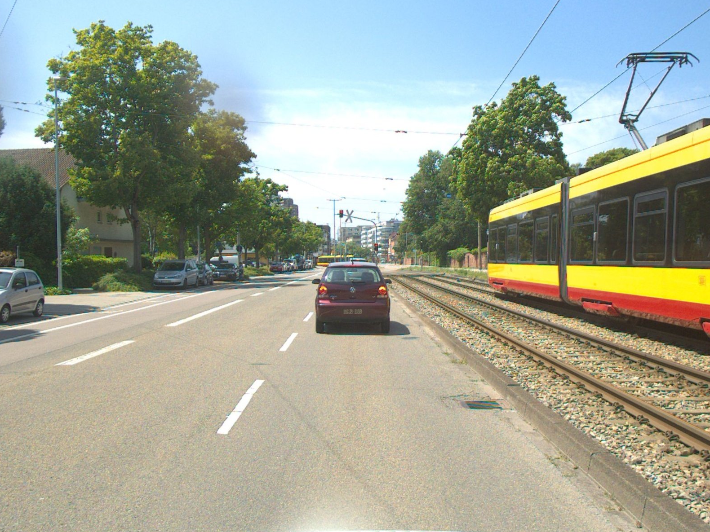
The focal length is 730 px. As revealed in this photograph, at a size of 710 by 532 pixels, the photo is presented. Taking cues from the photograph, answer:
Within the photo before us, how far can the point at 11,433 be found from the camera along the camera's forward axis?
648cm

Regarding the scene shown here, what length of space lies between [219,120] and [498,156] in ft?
93.7

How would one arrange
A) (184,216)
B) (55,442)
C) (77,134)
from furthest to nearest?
(184,216)
(77,134)
(55,442)

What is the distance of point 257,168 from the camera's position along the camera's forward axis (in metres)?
57.4

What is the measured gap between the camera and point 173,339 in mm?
14211

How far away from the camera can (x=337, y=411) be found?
7486 mm

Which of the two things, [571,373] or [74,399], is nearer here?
[74,399]

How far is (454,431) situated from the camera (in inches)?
264

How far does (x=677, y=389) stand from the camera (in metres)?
8.72

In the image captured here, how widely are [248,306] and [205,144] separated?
34.4 metres

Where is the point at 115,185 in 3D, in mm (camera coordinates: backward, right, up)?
(-39923, -13131, 4196)

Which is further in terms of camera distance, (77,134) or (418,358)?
(77,134)

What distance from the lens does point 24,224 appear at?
3729cm

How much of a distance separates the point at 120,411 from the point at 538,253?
16171 millimetres

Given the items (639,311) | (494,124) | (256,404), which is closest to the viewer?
(256,404)

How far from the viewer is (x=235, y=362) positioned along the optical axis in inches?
434

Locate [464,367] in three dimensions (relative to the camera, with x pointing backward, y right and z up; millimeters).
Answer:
(-10766, 1626, -1441)

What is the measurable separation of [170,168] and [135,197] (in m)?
2.72

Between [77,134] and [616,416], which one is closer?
[616,416]

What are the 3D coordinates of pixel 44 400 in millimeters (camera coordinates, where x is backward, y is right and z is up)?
(-7932, -3384, -1401)

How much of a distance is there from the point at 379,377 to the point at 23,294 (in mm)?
16303

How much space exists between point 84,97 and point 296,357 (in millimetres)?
34271

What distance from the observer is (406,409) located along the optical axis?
7.69m
